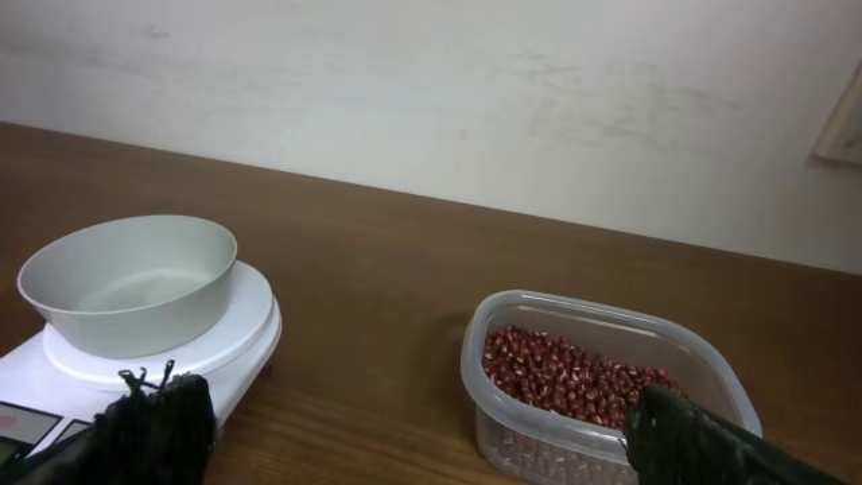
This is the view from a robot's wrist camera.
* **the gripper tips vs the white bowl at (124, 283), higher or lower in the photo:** Lower
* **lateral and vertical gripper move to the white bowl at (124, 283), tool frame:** Left: 227 millimeters; down: 92 millimeters
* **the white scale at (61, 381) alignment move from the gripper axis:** Left: 226 millimeters; down: 118 millimeters
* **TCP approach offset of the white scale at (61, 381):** 133 millimeters
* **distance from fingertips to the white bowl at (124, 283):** 321 millimeters
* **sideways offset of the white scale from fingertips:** Left: 226 millimeters
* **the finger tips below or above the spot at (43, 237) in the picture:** Below
